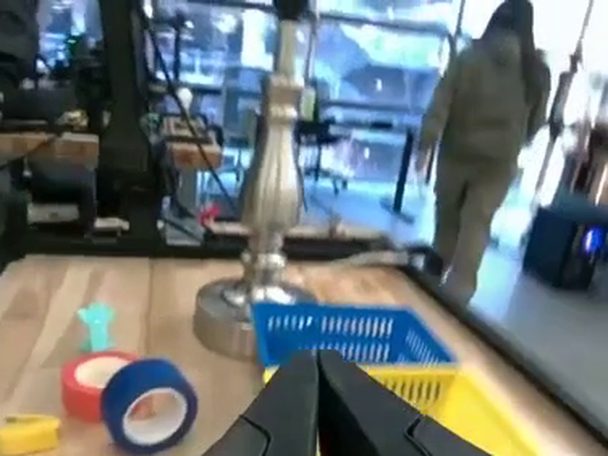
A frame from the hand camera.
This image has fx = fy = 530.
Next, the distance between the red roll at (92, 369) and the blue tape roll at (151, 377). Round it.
0.09 m
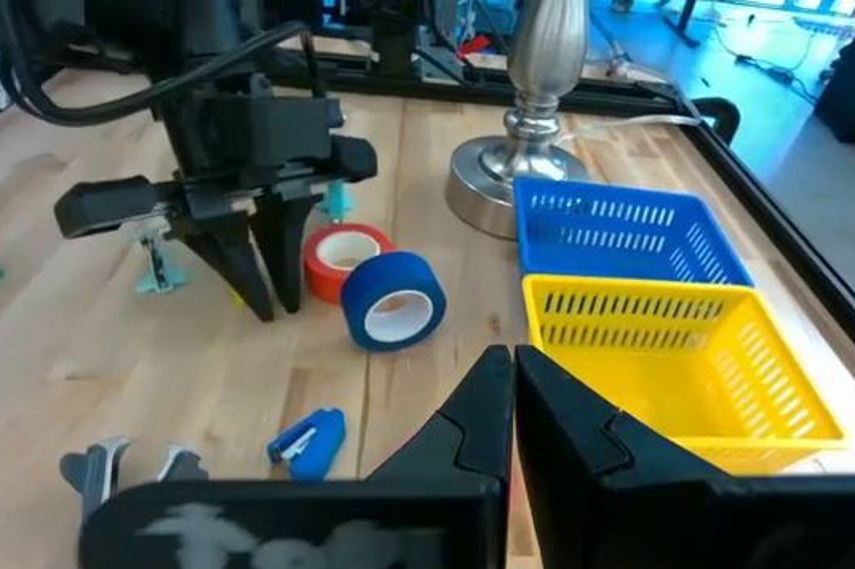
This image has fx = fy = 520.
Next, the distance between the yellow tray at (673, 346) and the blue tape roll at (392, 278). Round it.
0.19 m
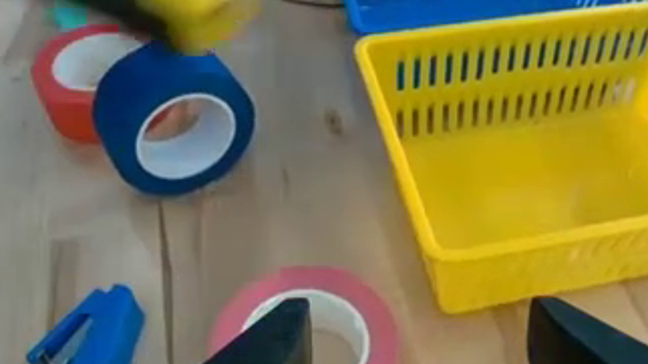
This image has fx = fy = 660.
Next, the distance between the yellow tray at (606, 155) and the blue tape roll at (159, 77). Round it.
0.20 m
